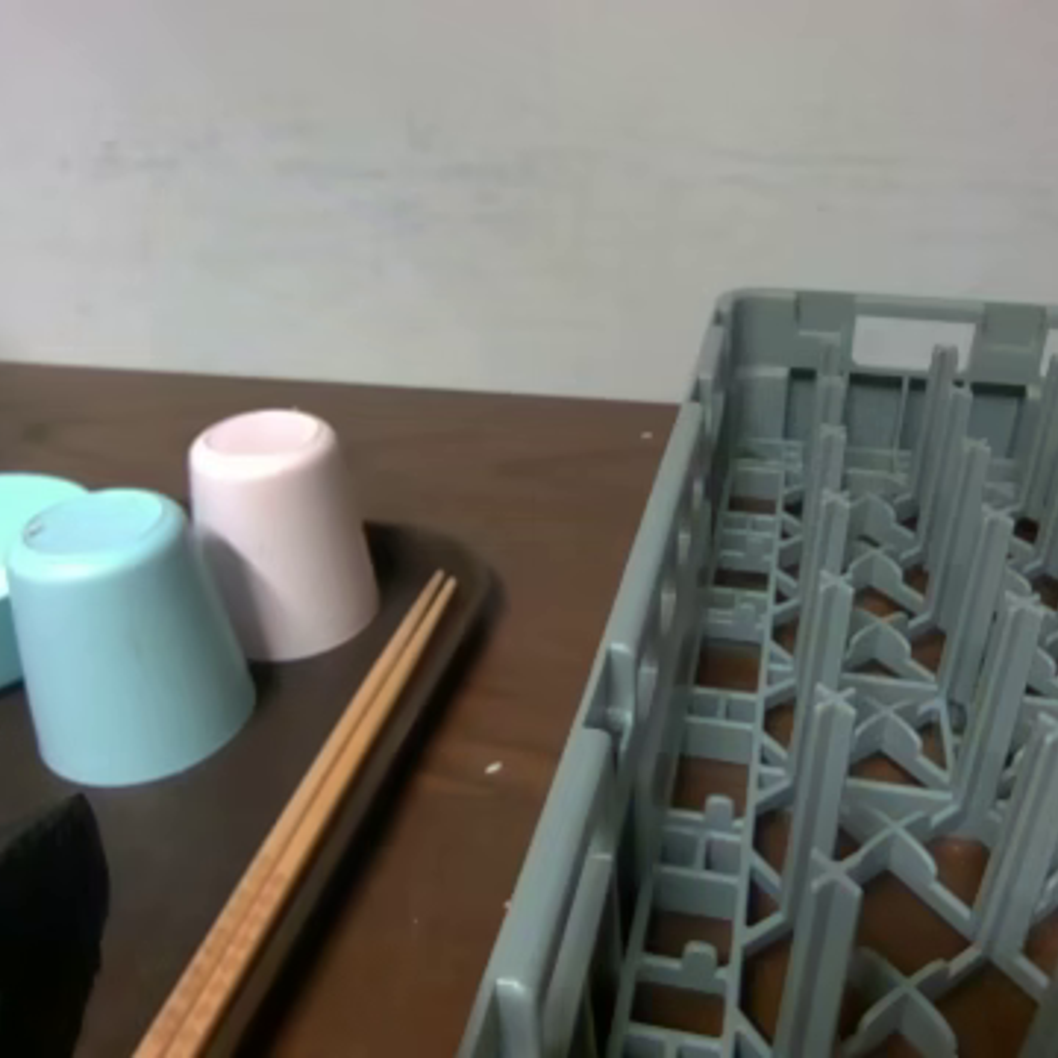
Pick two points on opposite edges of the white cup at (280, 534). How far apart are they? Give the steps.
Real size ≈ 9.9 cm
Edges: (247, 415), (314, 653)
Apparent size = √((314 − 247)² + (653 − 415)²) = 247 px
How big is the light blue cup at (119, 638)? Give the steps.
Real size ≈ 9.8 cm
Edges: (74, 501), (165, 774)
Apparent size = √((165 − 74)² + (774 − 501)²) = 288 px
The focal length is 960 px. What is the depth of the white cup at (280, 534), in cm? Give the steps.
Depth = focal length × real size / apparent size = 960 × 9.9 / 247 = 38.5 cm
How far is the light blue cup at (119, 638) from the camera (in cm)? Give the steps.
Depth = focal length × real size / apparent size = 960 × 9.8 / 288 = 32.7 cm
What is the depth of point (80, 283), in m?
0.655
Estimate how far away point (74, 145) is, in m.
0.608
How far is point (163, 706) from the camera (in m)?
0.320
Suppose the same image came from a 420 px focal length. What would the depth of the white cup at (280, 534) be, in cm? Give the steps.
Depth = focal length × real size / apparent size = 420 × 9.9 / 247 = 16.8 cm
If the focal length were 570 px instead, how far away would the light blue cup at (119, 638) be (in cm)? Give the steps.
Depth = focal length × real size / apparent size = 570 × 9.8 / 288 = 19.4 cm
